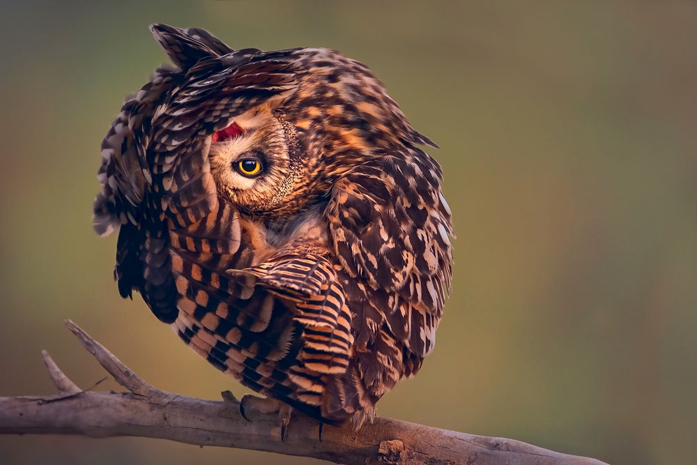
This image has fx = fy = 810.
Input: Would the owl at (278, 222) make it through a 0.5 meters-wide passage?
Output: Yes
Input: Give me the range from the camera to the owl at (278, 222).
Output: Somewhere near 0.565 meters.
